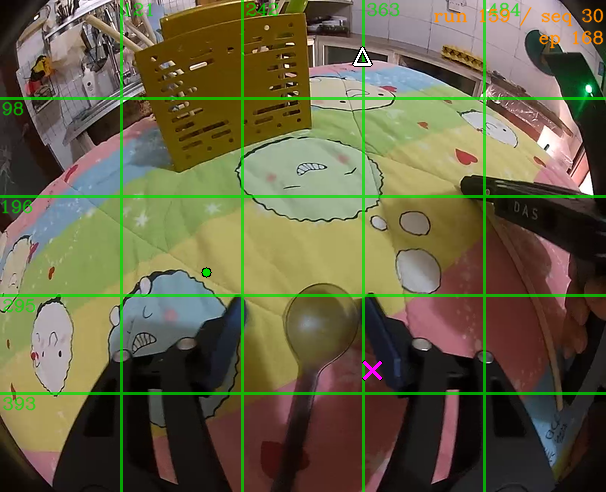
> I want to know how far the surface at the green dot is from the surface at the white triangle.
151cm
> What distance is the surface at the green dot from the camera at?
13cm
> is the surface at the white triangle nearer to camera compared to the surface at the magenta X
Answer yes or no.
no
